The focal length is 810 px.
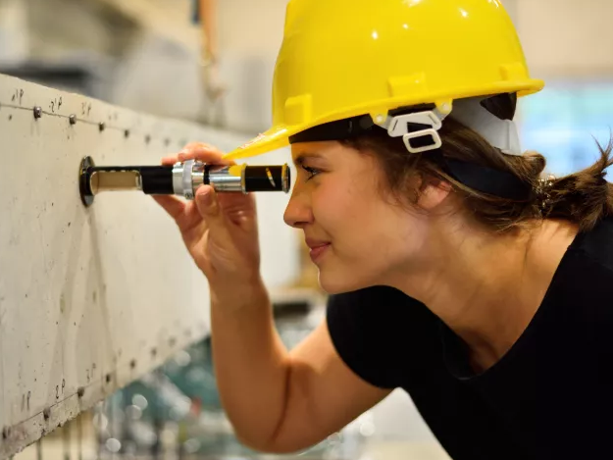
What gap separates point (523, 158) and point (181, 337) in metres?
0.66

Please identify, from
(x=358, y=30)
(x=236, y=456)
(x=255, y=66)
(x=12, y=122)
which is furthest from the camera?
(x=255, y=66)

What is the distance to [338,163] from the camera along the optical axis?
102 centimetres

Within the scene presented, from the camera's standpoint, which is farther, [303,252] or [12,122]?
[303,252]

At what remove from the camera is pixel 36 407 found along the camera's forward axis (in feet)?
2.68

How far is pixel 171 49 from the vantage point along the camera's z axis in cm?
261

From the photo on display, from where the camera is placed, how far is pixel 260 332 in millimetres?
1325

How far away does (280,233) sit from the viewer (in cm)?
238

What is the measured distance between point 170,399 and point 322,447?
0.45 meters

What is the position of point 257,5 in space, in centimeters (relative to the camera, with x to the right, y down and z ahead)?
(-31, -143, 512)

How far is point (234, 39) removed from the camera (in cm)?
511

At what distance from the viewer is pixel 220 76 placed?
8.39ft

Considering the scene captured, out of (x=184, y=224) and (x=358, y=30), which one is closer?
(x=358, y=30)

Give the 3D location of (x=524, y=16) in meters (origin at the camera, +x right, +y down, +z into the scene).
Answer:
(1.35, -1.33, 5.06)

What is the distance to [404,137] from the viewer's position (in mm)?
977

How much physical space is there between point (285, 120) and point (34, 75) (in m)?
2.27

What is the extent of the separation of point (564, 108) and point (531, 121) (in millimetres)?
227

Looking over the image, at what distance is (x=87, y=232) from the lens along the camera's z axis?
3.22 ft

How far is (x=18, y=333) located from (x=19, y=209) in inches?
4.7

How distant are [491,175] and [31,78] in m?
2.42

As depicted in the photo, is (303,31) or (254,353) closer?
(303,31)

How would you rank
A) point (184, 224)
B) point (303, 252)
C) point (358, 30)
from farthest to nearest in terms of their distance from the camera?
point (303, 252) → point (184, 224) → point (358, 30)

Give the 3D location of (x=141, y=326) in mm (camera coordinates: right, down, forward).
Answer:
(-245, 143, 1191)
